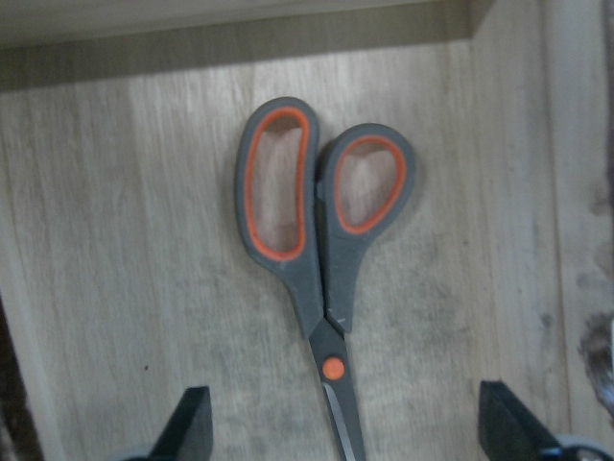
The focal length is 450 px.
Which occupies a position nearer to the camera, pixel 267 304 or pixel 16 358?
pixel 16 358

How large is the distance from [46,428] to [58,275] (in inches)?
2.80

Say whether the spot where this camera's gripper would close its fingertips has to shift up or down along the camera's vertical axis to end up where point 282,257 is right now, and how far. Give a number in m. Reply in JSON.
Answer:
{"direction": "up", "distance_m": 0.047}

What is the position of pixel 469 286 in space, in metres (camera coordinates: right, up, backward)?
(0.076, -0.026, -0.210)

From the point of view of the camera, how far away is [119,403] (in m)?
0.201

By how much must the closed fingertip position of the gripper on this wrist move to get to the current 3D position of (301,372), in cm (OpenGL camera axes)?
(-1.5, -0.7, -4.6)

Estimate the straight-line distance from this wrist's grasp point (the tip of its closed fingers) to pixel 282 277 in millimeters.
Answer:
56

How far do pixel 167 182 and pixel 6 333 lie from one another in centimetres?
8.8

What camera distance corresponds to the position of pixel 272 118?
0.189 m

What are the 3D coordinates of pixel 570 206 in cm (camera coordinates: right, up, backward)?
(9.4, 0.9, -15.9)

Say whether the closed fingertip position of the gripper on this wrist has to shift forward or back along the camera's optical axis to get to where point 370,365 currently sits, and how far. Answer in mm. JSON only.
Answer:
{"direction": "forward", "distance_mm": 49}

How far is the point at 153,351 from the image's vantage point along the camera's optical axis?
19.9 centimetres

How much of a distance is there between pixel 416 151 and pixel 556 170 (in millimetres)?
58

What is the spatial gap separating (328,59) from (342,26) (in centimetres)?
1.5

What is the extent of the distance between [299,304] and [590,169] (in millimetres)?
121

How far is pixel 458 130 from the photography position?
202 millimetres

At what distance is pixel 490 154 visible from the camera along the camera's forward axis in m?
0.197

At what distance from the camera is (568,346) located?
0.561ft

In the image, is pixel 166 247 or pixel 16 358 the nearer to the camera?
pixel 16 358

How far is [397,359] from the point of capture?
0.211m

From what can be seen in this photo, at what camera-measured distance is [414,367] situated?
0.212 meters

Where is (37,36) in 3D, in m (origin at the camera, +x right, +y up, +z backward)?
(-0.103, 0.074, -0.168)

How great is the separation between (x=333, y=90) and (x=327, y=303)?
0.093m

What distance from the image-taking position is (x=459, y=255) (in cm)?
20.8
